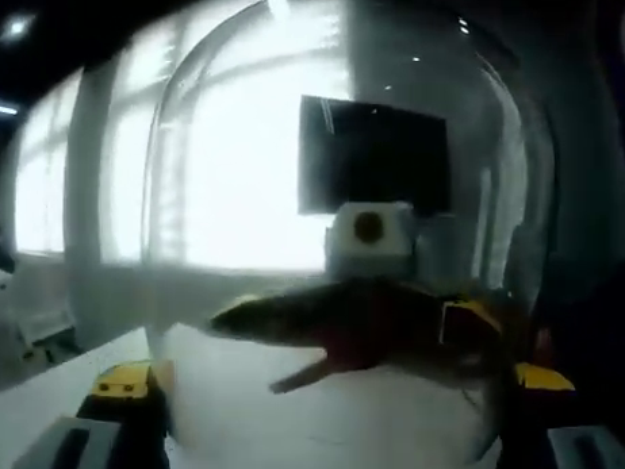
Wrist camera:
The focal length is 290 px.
Question: What depth does the camera see the spot at column 169, row 273 at?
Answer: Depth: 151.9 cm.

Question: Distance, the spot at column 483, row 265 to the spot at column 422, row 56?
Answer: approx 107.7 cm

Question: Please report the distance between the lens and the spot at column 209, row 57.
Answer: 147.8 cm.

Question: Estimate the distance between the camera and the spot at column 154, row 293.
Answer: I'd estimate 154.2 cm.

